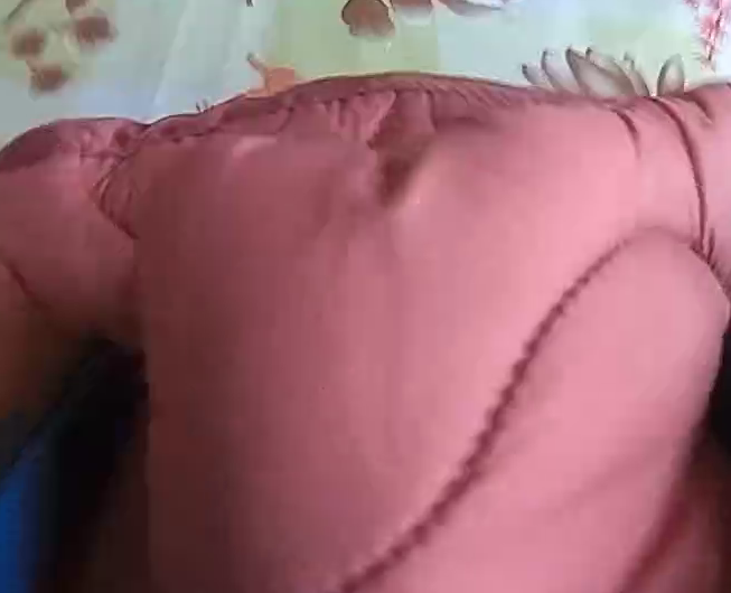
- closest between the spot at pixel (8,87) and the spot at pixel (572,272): the spot at pixel (572,272)
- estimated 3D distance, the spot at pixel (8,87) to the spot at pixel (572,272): 19 cm
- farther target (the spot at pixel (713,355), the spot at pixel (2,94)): the spot at pixel (2,94)
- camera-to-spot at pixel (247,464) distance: 8 cm
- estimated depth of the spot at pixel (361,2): 22 cm
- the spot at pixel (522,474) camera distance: 8 cm
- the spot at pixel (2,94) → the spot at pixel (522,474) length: 19 cm
